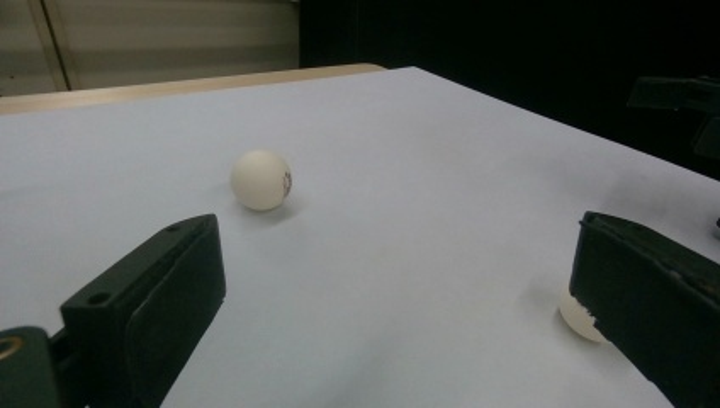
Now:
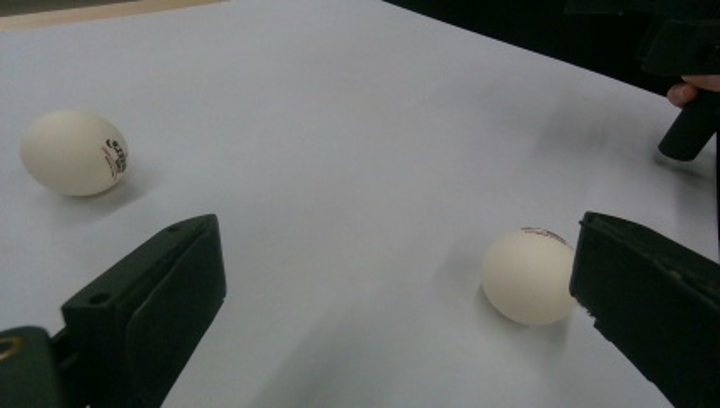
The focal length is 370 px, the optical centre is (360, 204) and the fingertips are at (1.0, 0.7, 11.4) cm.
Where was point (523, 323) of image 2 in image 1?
[595, 341]
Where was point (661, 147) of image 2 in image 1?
[717, 223]
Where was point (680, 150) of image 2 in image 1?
out of view
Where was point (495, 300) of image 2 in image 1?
[570, 320]
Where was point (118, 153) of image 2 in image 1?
[289, 182]
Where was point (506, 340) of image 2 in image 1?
[580, 354]
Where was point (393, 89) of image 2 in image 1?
[476, 155]
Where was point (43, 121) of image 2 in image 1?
[246, 157]
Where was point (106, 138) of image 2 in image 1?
[285, 171]
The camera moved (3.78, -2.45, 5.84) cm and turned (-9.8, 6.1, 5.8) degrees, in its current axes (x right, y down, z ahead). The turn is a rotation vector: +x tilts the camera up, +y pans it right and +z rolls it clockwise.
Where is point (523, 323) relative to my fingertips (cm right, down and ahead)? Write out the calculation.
Same point in image 1: (595, 341)
Lens distortion: small
Corrected for the turn = (595, 341) rotated by (9.8, -6.1, -5.8) degrees = (543, 247)
Disparity in y = 247 - 323 = -76 px
Pixels from centre = 247 - 204 = 43 px
Depth = (focal length × move down - pixels from centre × move ahead) / disparity = (370 × (-2.45) - 43 × 5.84) / (-76) = (-906.5 - 251.12) / (-76) = -1157.62 / (-76) = 15.2 cm
Right of the camera = (x - centre x) × depth / focal length = (523 - 360) × 15.2 / 370 = 6.7 cm
Down from the camera = (y - centre y) × depth / focal length = (323 - 204) × 15.2 / 370 = 4.9 cm
From the fingertips = (right, down, depth) - fingertips = (6.7, 4.9, 15.2) - (1.0, 0.7, 11.4) = (5.7, 4.2, 3.8) cm
Between the fingers? no
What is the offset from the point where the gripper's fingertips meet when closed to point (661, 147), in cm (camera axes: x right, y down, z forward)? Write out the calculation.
Same point in image 1: (717, 223)
Lens distortion: small
Corrected for the turn = (717, 223) rotated by (9.8, -6.1, -5.8) degrees = (649, 129)
Disparity in y = 129 - 147 = -18 px
Pixels from centre = 129 - 204 = -75 px
Depth = (focal length × move down - pixels from centre × move ahead) / disparity = (370 × (-2.45) - (-75) × 5.84) / (-18) = (-906.5 - (-438)) / (-18) = -468.5 / (-18) = 26.0 cm
Right of the camera ≈ 21.4 cm
Down from the camera ≈ -4.1 cm
From the fingertips = (right, down, depth) - fingertips = (21.4, -4.1, 26.0) - (1.0, 0.7, 11.4) = (20.4, -4.8, 14.6) cm
Between the fingers? no
